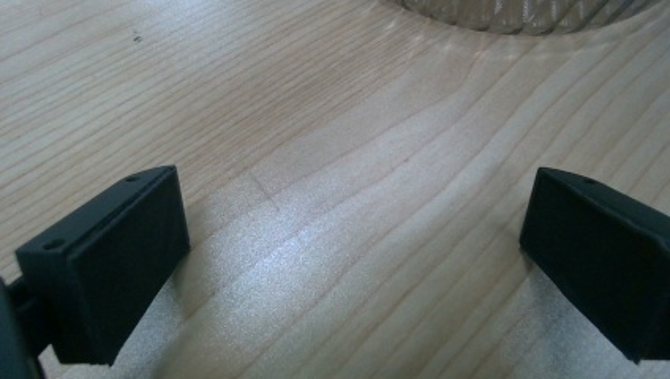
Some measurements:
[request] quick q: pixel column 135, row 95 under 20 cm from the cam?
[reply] yes
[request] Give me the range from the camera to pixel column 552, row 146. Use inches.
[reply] Its depth is about 4.3 in.
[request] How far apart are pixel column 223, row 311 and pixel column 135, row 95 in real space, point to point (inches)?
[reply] About 3.1 in.
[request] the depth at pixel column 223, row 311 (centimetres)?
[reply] It's 8.9 cm away.
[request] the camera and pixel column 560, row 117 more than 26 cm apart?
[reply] no
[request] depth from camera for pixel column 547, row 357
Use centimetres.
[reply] About 8.6 cm.
